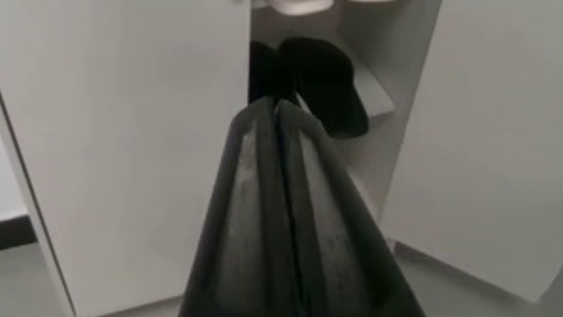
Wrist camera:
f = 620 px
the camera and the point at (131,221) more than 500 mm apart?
Yep

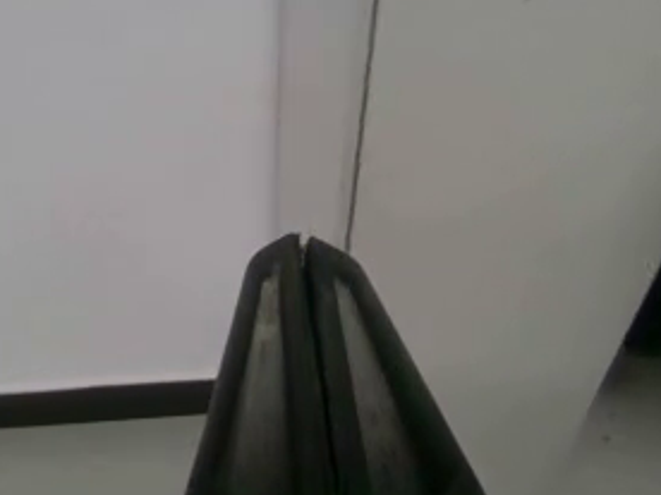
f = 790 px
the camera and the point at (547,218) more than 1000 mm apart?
Nope

